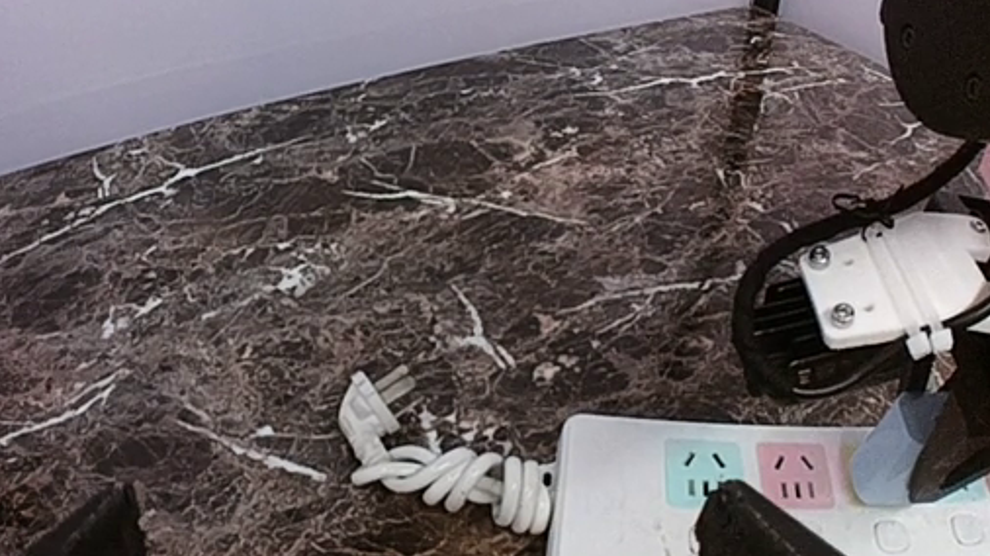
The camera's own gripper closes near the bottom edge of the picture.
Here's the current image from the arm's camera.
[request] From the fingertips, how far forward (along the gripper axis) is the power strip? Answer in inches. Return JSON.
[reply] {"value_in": 4.3}
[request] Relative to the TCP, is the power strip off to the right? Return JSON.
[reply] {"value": true}
